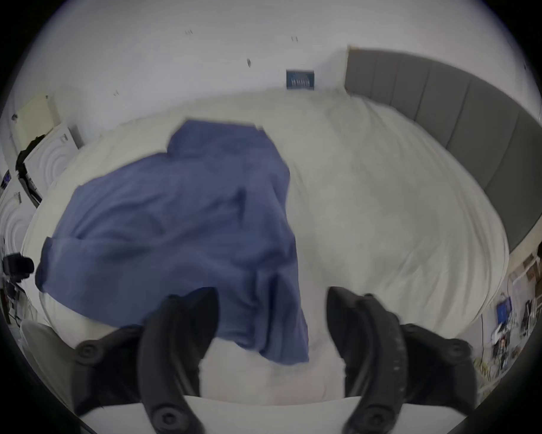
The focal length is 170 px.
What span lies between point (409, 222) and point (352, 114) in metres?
0.408

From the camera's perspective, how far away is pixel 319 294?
6.31 inches

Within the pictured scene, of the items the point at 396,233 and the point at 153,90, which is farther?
the point at 153,90

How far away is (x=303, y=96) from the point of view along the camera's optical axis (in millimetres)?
585

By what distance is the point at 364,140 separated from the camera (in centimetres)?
32.7

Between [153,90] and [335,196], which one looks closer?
[335,196]

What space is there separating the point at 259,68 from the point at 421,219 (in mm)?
1082

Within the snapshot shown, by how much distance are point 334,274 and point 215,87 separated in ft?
3.730

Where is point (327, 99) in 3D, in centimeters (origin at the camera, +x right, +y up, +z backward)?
(22.4, 47.2, -54.8)

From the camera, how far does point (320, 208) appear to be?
0.225 m

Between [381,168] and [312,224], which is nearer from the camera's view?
[312,224]

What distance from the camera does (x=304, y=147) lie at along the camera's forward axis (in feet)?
1.023

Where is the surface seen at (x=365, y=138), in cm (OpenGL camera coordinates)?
(22.7, 19.0, -33.6)

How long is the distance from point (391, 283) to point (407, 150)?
1.116ft

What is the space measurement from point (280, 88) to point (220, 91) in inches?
14.85

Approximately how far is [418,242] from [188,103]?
1063 mm

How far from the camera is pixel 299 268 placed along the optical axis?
0.582 ft

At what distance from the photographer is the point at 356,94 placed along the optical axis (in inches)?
25.36

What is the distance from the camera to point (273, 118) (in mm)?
405

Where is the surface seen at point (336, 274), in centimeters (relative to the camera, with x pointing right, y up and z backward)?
(7.2, -6.4, -17.1)

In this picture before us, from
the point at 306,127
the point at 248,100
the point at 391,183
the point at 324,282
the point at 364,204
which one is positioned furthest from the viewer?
the point at 248,100

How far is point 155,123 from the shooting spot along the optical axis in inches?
20.06

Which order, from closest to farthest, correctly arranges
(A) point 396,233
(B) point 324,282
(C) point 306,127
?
(B) point 324,282
(A) point 396,233
(C) point 306,127
